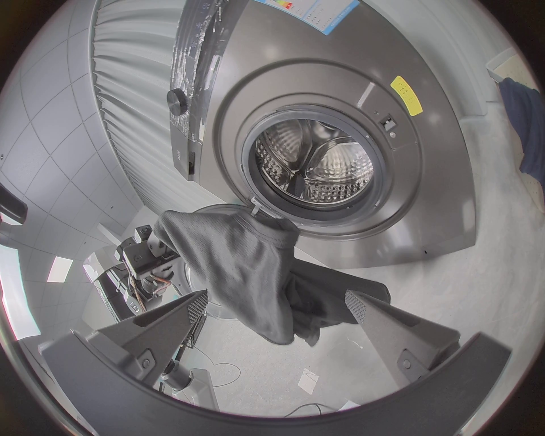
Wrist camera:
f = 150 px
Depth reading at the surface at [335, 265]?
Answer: 24.7 inches
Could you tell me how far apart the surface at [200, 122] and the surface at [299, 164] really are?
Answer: 18.3 inches
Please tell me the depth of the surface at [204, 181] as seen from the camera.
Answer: 18.3 inches
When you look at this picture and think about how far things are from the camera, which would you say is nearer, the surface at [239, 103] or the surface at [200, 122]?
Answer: the surface at [239, 103]
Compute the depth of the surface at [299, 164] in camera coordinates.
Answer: 25.1 inches
